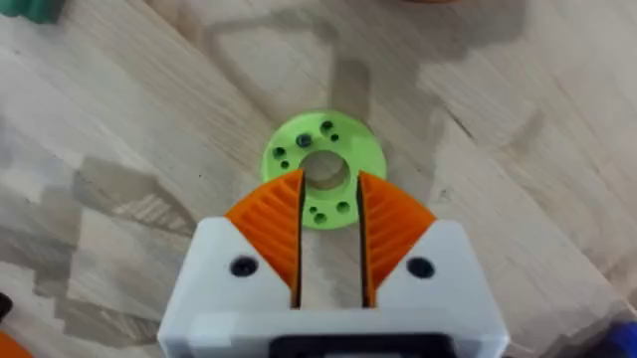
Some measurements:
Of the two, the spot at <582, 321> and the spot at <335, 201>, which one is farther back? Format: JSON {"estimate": "spot at <582, 321>"}
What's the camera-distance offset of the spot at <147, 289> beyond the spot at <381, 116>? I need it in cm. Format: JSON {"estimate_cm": 5.6}
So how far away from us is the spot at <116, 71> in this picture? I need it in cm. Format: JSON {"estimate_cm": 25.5}
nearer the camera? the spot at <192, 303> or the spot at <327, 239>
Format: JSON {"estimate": "spot at <192, 303>"}
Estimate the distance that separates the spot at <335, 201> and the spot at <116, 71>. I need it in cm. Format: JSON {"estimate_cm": 17.9}
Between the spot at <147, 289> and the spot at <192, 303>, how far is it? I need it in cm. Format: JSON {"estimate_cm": 23.5}
